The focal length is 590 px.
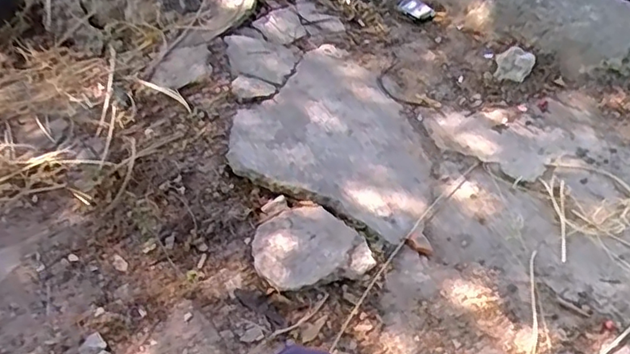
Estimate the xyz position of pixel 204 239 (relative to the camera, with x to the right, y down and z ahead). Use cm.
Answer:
(-22.6, 12.8, 120.7)

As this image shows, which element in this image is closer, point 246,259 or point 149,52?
point 246,259

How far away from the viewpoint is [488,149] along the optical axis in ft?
4.601

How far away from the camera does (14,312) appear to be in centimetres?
116.6

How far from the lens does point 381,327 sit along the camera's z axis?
3.523 ft

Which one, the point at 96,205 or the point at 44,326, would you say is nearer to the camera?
the point at 44,326

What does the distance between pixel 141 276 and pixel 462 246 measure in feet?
2.135

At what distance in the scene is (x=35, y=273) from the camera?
1.246m

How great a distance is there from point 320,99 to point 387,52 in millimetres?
312

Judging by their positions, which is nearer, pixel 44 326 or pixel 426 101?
pixel 44 326

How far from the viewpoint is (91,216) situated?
1331 mm

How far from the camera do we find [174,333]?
3.584 ft

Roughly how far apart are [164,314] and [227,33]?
0.830 meters

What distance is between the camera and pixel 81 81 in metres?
1.742

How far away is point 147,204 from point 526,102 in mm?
974

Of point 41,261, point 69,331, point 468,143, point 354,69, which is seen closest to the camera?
point 69,331

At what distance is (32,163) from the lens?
4.785 ft

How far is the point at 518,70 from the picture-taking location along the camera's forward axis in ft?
5.128

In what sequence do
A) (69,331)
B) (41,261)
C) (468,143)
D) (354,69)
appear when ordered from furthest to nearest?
(354,69) > (468,143) > (41,261) > (69,331)

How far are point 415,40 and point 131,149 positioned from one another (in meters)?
0.880

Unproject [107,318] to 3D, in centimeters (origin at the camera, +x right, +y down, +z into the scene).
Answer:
(-39.7, 27.1, 112.4)

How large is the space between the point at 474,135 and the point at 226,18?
2.451 feet

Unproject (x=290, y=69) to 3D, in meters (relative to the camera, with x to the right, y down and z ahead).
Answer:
(-0.065, -0.285, 1.558)
